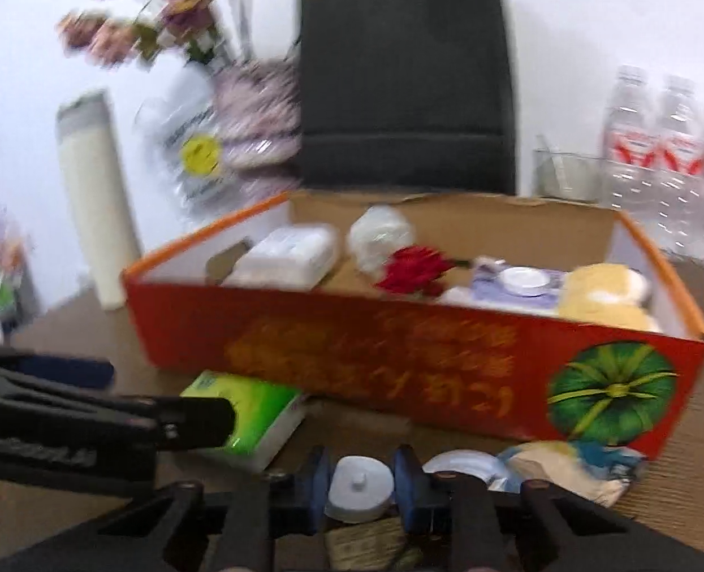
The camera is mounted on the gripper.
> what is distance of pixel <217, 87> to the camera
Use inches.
approx. 20.4 inches
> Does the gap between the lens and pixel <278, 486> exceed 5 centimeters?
yes
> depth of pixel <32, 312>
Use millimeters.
approx. 1523 millimeters
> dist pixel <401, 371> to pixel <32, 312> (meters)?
approx. 1.998 meters
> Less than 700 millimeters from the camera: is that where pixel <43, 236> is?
no
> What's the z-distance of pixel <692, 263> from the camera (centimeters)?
approx. 39.5 centimeters
